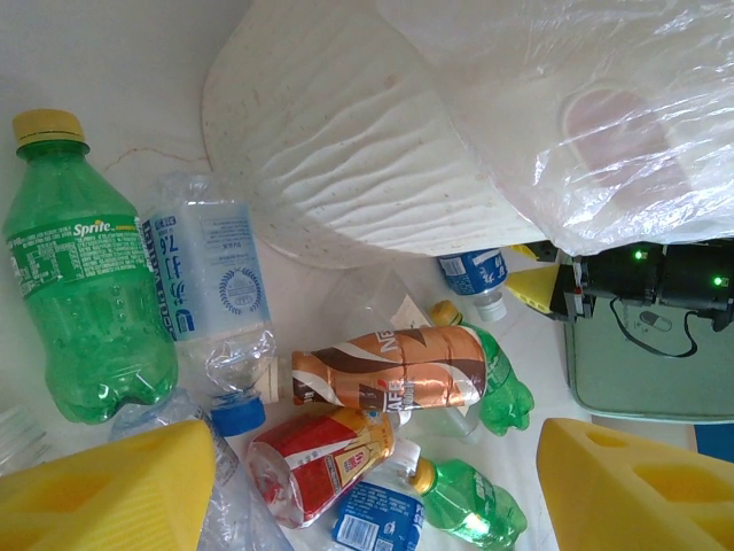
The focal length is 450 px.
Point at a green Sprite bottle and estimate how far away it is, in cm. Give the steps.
Position in the image: (80, 310)
Edges: (36, 109), (123, 405)
Apparent span = √((123 - 36)² + (405 - 109)²) = 309 px
Real span ≈ 15.6 cm
Distance = focal length · real span / apparent span = 450 · 15.6 / 309 = 22.7 cm
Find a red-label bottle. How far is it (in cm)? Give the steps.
Position in the image: (321, 460)
Edges: (261, 492), (389, 419)
Apparent span = √((389 - 261)² + (492 - 419)²) = 147 px
Real span ≈ 10.3 cm
Distance = focal length · real span / apparent span = 450 · 10.3 / 147 = 31.5 cm
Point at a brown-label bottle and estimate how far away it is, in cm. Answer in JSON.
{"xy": [395, 371], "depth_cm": 30.6}
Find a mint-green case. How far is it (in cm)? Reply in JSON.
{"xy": [643, 366], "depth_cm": 60.6}
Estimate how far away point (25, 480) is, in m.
0.068
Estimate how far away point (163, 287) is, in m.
0.262
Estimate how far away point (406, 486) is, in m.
0.351
